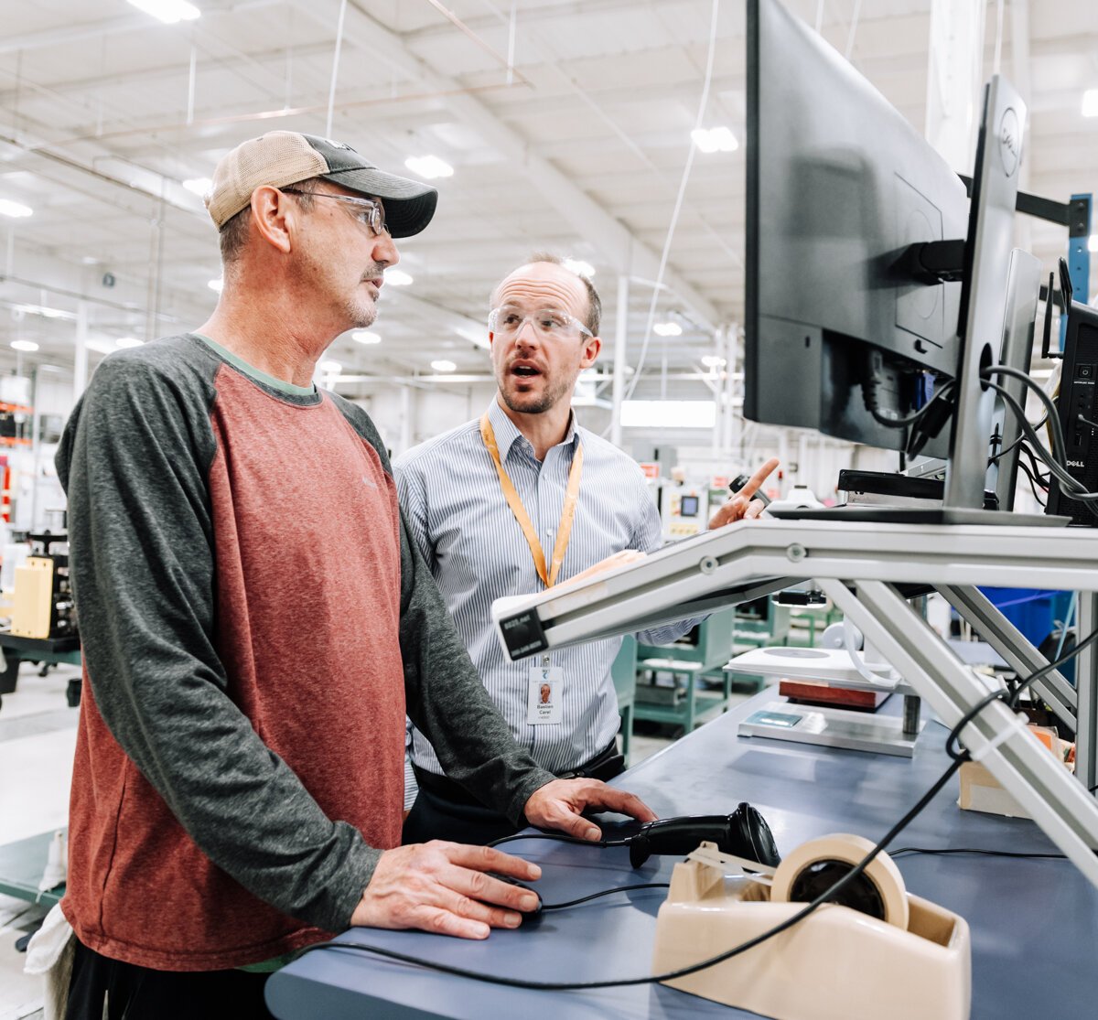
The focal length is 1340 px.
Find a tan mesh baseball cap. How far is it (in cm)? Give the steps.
Position in the image: (315, 162)
Edge pixels: (219, 164), (435, 197)
Apparent size = sqrt((435 - 219)^2 + (197 - 164)^2) = 219 px
True size ≈ 27.6 cm
Distance = focal length * true size / apparent size = 1340 * 27.6 / 219 = 168.9 cm
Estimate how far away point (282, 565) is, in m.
1.557
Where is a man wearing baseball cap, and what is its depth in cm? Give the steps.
Position in the image: (268, 632)
Edge pixels: (262, 1014), (274, 132)
Apparent size = sqrt((274 - 262)^2 + (1014 - 132)^2) = 882 px
True size ≈ 100.9 cm
Distance = focal length * true size / apparent size = 1340 * 100.9 / 882 = 153.3 cm
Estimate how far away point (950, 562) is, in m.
1.214
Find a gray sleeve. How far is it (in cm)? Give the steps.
Position in the image: (176, 646)
Edge pixels: (92, 382), (307, 922)
Apparent size = sqrt((307 - 92)^2 + (922 - 382)^2) = 581 px
True size ≈ 62.0 cm
Distance = focal length * true size / apparent size = 1340 * 62.0 / 581 = 143.0 cm
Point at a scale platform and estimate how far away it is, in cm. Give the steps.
Position in the image: (833, 729)
Edge pixels: (747, 718), (916, 738)
Apparent size = sqrt((916 - 747)^2 + (738 - 718)^2) = 170 px
True size ≈ 28.3 cm
Distance = focal length * true size / apparent size = 1340 * 28.3 / 170 = 223.1 cm
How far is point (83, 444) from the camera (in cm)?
145.8
